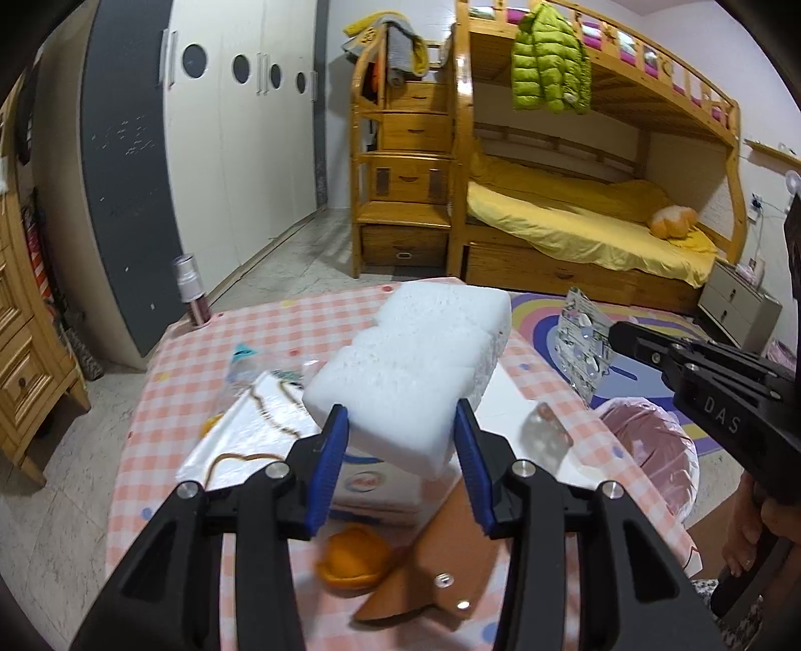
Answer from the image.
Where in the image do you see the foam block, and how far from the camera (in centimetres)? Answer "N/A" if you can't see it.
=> (426,361), 12.8cm
